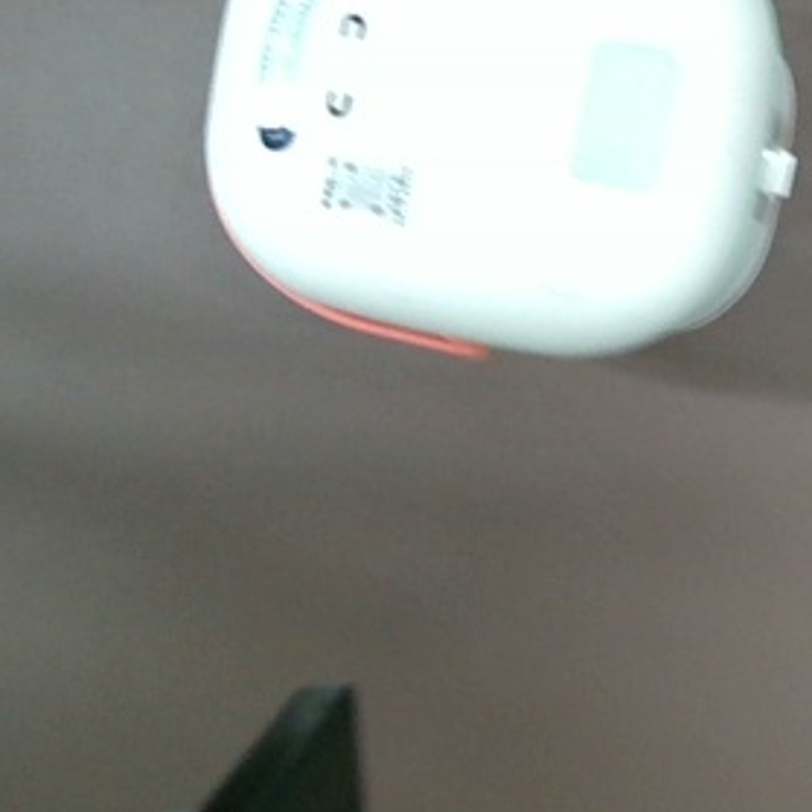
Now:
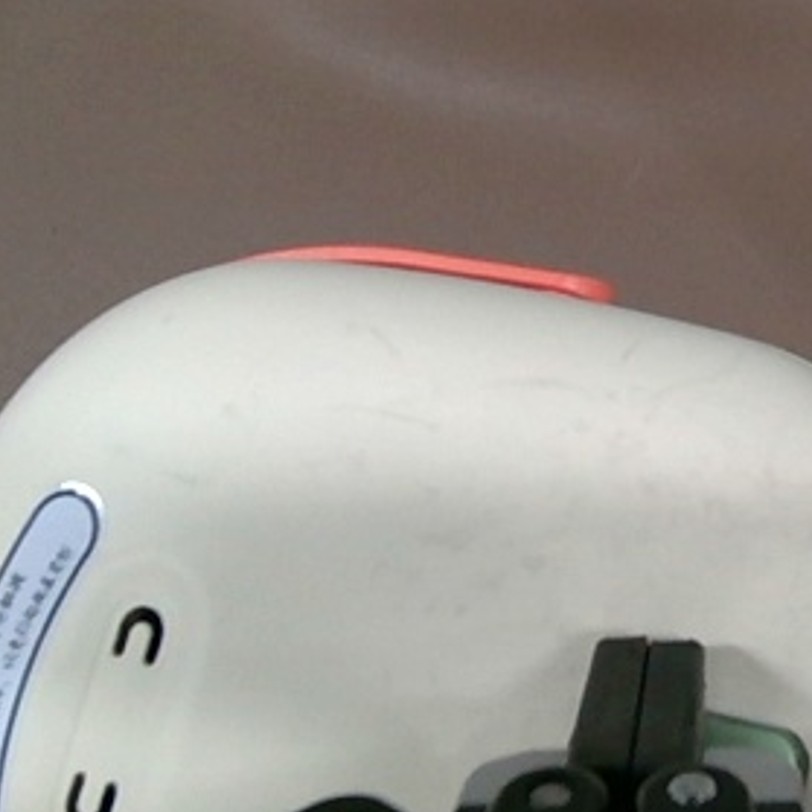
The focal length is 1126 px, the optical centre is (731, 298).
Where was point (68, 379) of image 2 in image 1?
out of view
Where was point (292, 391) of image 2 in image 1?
out of view
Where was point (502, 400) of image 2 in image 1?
out of view
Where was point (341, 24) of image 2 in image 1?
out of view
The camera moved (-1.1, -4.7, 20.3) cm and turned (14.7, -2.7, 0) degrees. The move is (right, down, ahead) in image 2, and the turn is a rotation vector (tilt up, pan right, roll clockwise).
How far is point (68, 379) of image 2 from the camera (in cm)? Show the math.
In image 1: out of view, so can't triangulate
Depth: about 19.3 cm
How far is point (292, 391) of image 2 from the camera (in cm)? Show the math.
In image 1: out of view, so can't triangulate
Depth: about 18.2 cm
